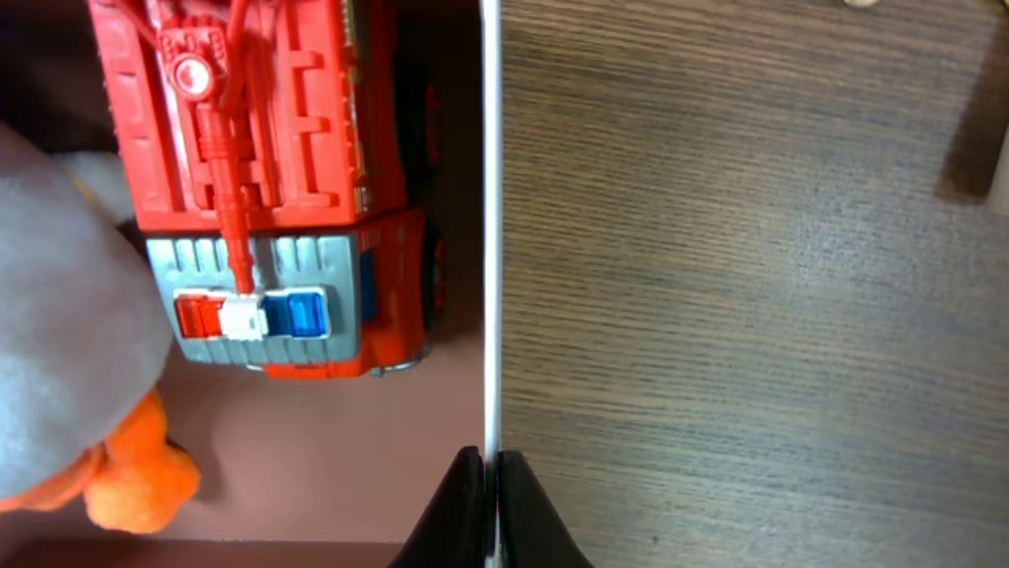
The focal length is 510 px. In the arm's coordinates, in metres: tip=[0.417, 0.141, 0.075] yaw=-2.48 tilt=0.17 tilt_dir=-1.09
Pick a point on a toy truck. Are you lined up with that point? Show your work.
Toy truck: pixel (275, 103)
Where the gripper would land: (493, 320)
Error right in the image: about -0.040 m
Error up in the image: about 0.066 m
Image right, in the arm's axes = (cos(yaw), sin(yaw)) = (cos(-2.48), sin(-2.48)) = (-0.789, -0.614)
Image up, in the arm's axes = (-sin(yaw), cos(yaw)) = (0.614, -0.789)
Move = error right * image right + error up * image up = -0.040 * (-0.789, -0.614) + 0.066 * (0.614, -0.789) = (0.072, -0.028) m
Goal = tip + move = (0.417, 0.141) + (0.072, -0.028) = (0.489, 0.113) m
Length of the move = sqrt(0.072^2 + (-0.028)^2) = 0.077 m
Lined up (within 0.02 m)? 0.077 >= 0.02, so no
